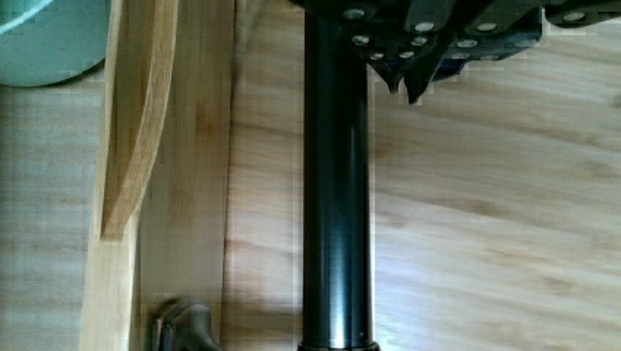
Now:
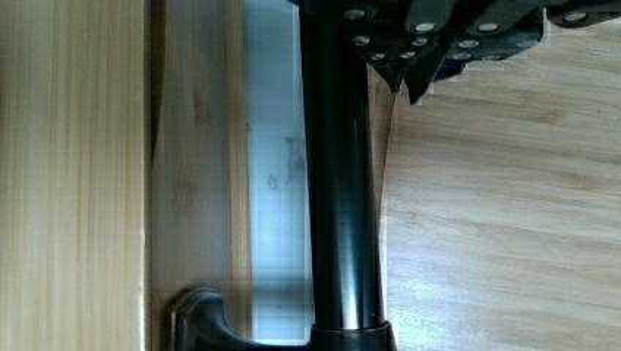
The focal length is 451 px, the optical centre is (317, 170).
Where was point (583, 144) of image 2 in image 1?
[407, 184]
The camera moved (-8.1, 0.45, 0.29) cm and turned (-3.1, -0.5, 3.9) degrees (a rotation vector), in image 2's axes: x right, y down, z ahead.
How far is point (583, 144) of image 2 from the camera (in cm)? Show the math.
In image 1: (407, 184)
Lens distortion: small
With the camera's turn undone = (407, 184) rotated by (3.1, 0.5, -3.9) degrees = (411, 153)
Shift in x = 411 - 583 = -172 px
Pixels from centre = 411 - 317 = 94 px
Depth = (focal length · move right - pixels from centre · move ahead) / shift = (451 · (-8.1) - 94 · 0.29) / (-172) = (-3653.1 - 27.26) / (-172) = -3680.36 / (-172) = 21.4 cm
